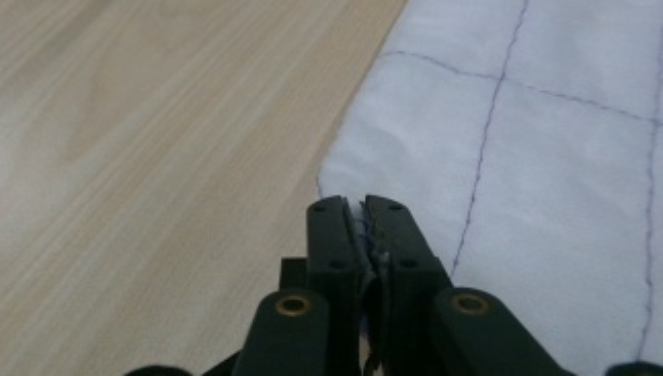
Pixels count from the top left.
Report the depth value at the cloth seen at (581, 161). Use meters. 0.123 meters
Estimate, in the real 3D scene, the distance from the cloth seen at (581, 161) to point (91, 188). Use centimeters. 15.1 centimeters
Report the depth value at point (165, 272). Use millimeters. 131 millimeters
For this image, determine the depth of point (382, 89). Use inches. 5.9 inches
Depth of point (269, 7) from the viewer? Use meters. 0.183 meters
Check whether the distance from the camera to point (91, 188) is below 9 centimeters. no
